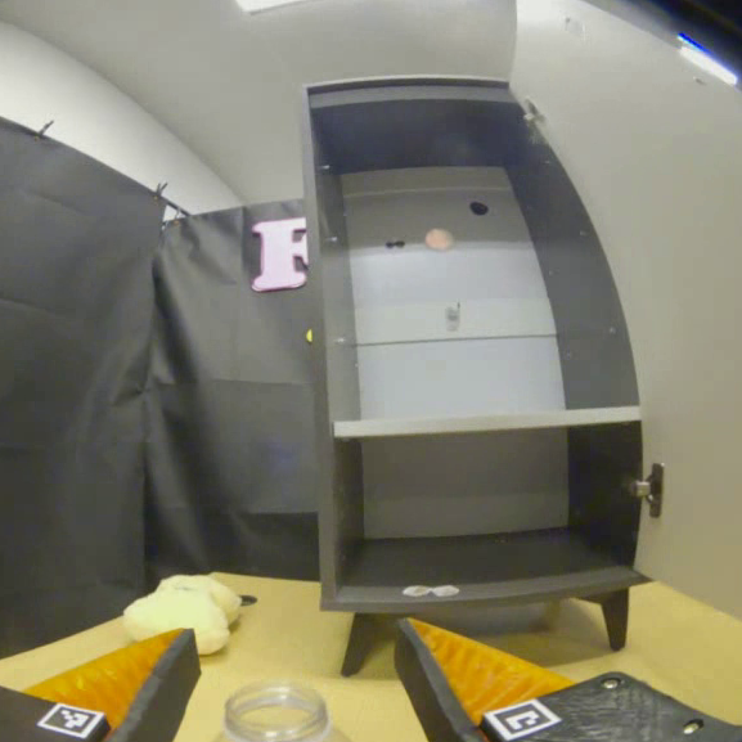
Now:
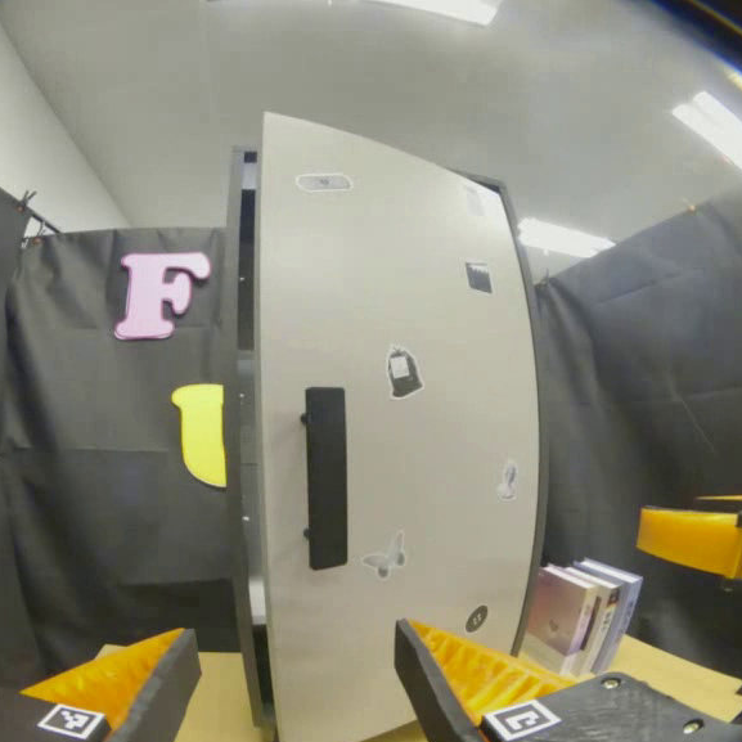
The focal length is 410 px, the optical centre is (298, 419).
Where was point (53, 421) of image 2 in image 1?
[195, 360]
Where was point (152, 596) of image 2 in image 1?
[270, 524]
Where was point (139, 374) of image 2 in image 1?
[276, 319]
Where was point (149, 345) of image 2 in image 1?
[285, 294]
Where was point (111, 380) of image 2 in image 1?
[250, 324]
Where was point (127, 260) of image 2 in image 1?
[258, 227]
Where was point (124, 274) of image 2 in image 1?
[256, 239]
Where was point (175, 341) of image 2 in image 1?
[309, 288]
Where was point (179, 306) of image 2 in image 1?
[311, 260]
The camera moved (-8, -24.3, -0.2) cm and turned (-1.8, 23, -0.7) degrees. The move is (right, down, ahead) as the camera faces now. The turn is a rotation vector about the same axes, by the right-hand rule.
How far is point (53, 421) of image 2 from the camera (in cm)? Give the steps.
In image 1: (195, 360)
Lens distortion: too large to triangulate
Depth ≈ 95.1 cm
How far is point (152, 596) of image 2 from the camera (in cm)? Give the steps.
In image 1: (270, 524)
Lens distortion: too large to triangulate
Depth ≈ 92.8 cm
